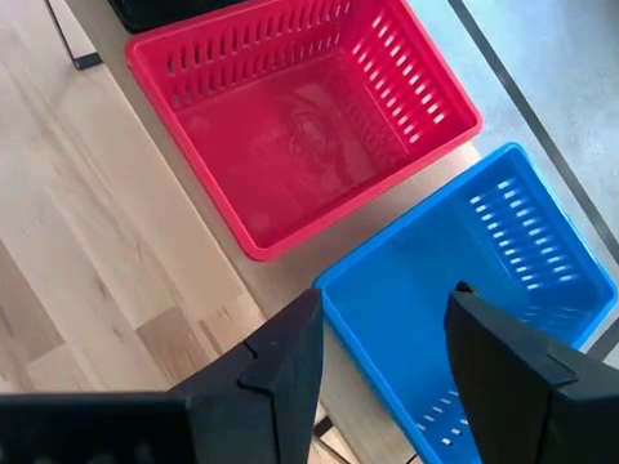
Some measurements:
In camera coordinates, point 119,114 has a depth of 39.3 cm.
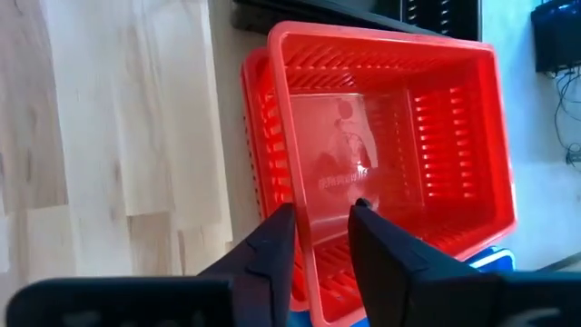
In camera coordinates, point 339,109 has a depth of 21.7 cm.
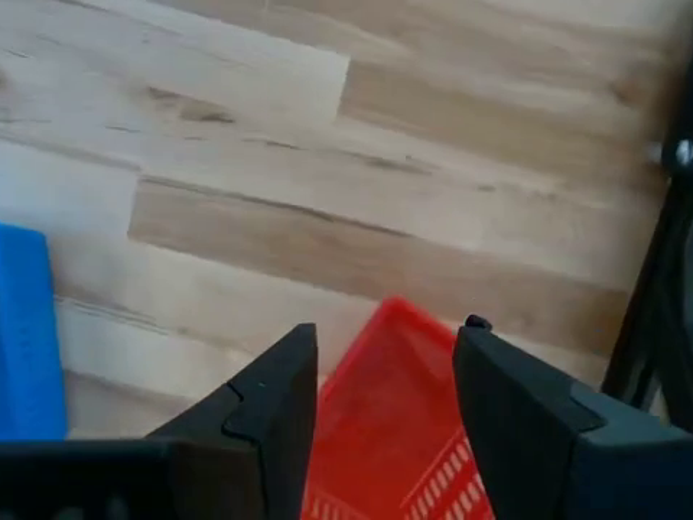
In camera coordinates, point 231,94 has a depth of 26.5 cm.
